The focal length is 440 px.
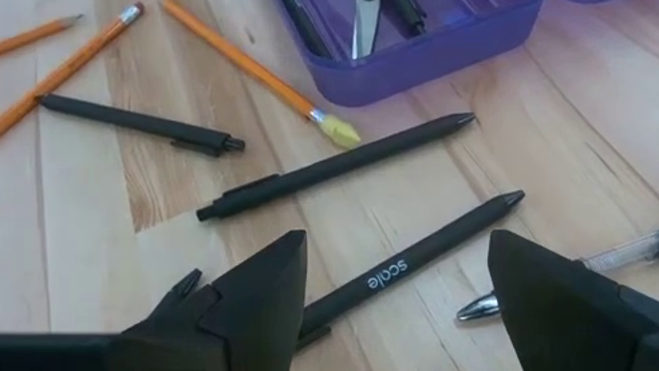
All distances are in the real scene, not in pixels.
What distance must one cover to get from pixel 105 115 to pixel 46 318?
0.368 ft

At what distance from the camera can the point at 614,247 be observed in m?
0.178

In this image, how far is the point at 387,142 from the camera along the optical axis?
0.215 m

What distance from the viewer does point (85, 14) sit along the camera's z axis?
0.321 m

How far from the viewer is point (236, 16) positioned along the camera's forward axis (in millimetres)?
293

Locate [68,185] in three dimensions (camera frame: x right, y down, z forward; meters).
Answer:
(-0.139, 0.000, 0.243)

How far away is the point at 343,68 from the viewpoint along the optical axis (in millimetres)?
210

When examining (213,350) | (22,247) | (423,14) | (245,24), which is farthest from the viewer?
(245,24)

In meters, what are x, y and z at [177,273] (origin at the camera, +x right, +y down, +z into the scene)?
(-0.069, 0.040, 0.206)

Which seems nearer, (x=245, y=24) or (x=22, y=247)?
(x=22, y=247)

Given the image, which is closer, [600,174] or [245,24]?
[600,174]

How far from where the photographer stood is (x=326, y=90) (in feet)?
0.762

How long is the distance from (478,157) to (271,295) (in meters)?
0.161

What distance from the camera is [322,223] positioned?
207 millimetres

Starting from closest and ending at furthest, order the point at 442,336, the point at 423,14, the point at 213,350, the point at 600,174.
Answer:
1. the point at 213,350
2. the point at 442,336
3. the point at 600,174
4. the point at 423,14

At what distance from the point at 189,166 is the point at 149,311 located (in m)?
0.075

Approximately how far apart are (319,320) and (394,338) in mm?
31

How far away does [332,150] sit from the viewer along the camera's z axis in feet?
0.742

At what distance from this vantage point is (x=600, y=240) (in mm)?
180

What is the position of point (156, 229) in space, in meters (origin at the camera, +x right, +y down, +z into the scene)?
(-0.084, 0.021, 0.220)

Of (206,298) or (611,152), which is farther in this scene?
(611,152)

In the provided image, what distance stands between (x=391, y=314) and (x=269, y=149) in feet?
0.348

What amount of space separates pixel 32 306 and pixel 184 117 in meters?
0.117
